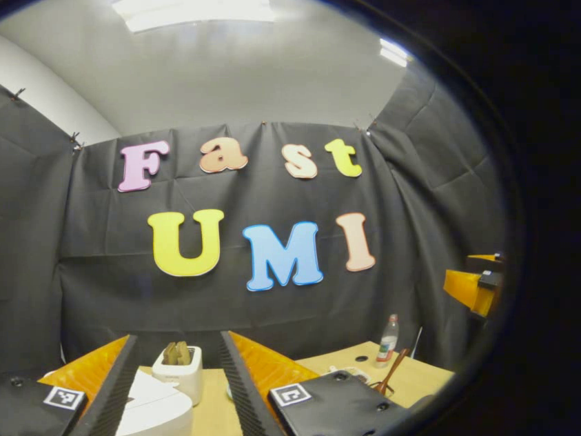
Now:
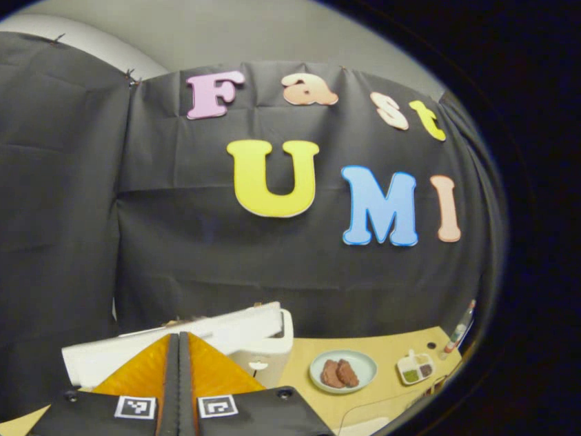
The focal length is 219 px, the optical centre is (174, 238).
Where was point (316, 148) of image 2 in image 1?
[221, 214]
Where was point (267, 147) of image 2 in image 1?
[180, 217]
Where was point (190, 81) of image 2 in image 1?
[124, 151]
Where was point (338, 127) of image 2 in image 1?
[245, 189]
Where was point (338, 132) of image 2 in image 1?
[245, 194]
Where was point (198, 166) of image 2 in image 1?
[125, 235]
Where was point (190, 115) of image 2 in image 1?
[120, 188]
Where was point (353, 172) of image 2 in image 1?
[253, 231]
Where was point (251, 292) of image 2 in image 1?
[174, 336]
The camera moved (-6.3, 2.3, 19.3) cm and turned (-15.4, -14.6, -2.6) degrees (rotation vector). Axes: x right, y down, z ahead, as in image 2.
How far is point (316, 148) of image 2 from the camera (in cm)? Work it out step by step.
In image 1: (221, 214)
Lens distortion: too large to triangulate
Depth by eye ≈ 61.6 cm
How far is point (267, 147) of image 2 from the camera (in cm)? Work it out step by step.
In image 1: (180, 217)
Lens distortion: too large to triangulate
Depth by eye ≈ 70.4 cm
